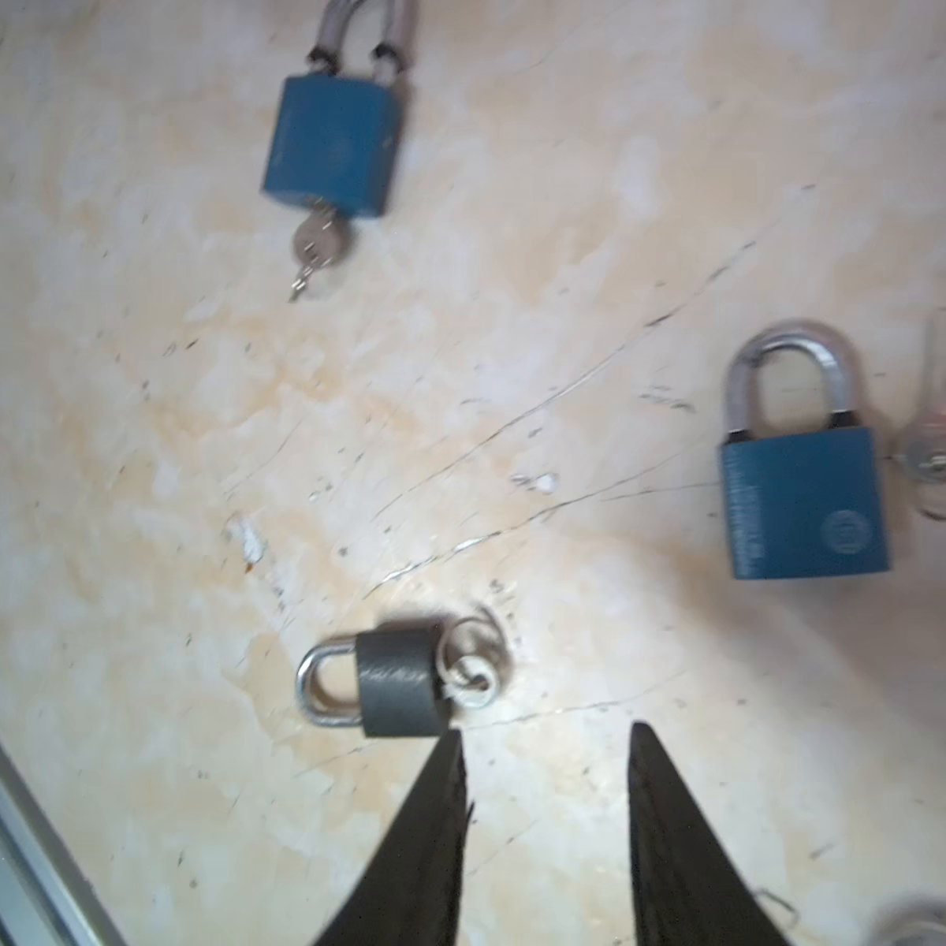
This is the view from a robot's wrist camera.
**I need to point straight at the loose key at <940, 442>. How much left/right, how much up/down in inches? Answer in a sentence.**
The end effector points straight at the loose key at <940, 442> after shifting 4.1 inches right and 1.2 inches up.

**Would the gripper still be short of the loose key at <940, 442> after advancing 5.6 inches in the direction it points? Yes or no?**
No

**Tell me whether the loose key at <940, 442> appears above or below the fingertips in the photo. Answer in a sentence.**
In the photo, the loose key at <940, 442> is above the fingertips.

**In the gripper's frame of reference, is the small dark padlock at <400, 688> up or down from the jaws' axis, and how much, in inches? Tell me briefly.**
It's 1.8 inches down.

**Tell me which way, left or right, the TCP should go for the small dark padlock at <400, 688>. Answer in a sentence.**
To grasp the small dark padlock at <400, 688>, the jaws have to slide left.

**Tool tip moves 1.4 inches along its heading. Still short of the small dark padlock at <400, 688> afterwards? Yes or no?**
Yes

